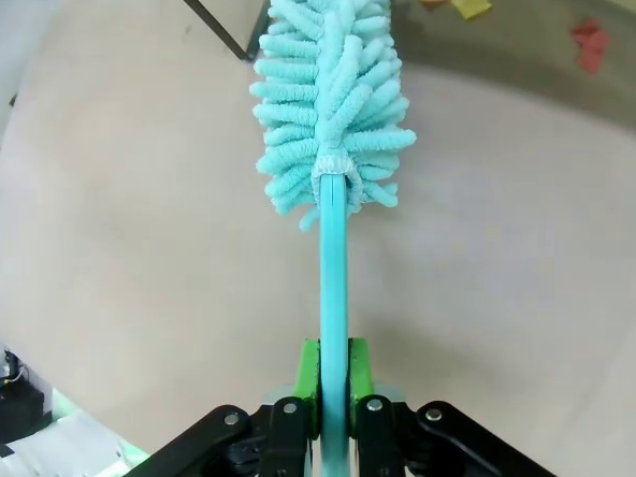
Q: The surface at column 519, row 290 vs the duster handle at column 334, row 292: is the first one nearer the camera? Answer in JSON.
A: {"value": false}
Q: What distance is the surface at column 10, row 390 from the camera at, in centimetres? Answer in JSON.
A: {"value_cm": 143.2}
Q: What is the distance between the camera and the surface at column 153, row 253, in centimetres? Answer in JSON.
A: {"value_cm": 33.4}
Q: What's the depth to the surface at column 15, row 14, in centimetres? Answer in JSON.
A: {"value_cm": 111.4}
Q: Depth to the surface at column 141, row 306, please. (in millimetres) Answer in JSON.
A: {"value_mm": 334}
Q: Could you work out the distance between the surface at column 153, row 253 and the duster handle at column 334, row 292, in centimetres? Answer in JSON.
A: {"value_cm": 25.9}
